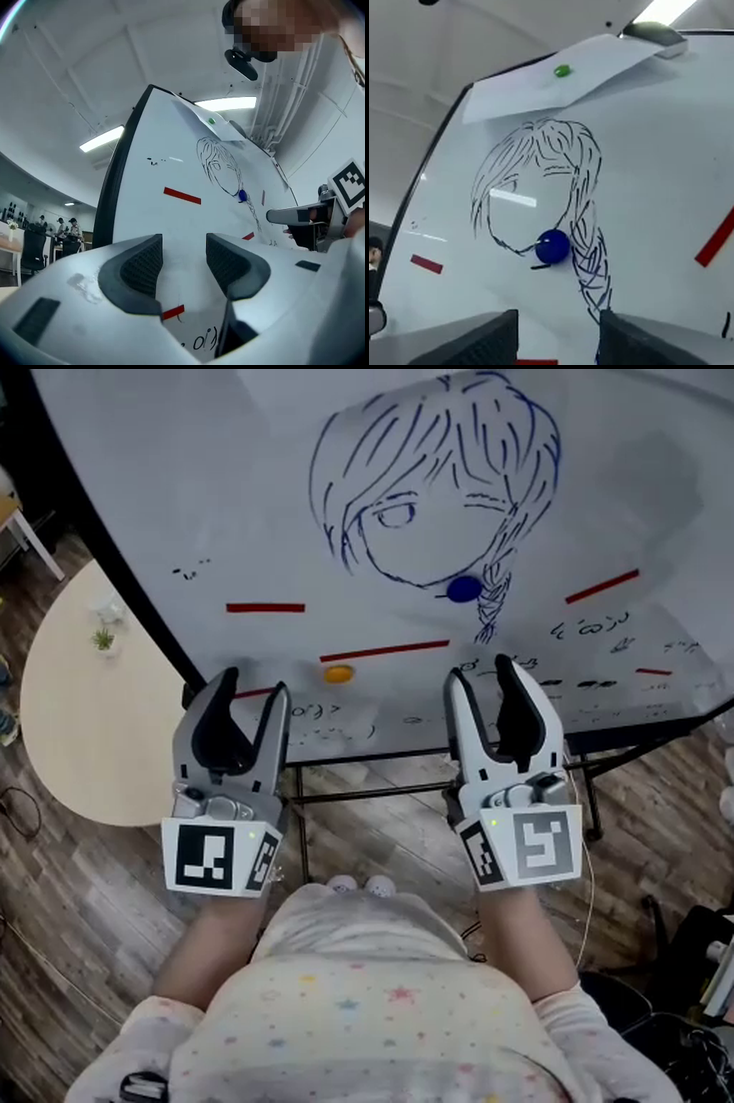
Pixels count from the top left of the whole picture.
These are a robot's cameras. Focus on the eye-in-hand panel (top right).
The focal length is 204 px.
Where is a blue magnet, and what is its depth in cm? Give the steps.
Pixel: (551, 246)
Endpoints: (540, 257), (566, 237)
Span in the image = sqrt((566 - 540)^2 + (257 - 237)^2) = 33 px
True span: about 2.6 cm
Depth = focal length * true span / span in the image = 204 * 2.6 / 33 = 16.1 cm
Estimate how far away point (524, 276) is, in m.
0.17
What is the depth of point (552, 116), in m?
0.26
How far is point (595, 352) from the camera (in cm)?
12.2
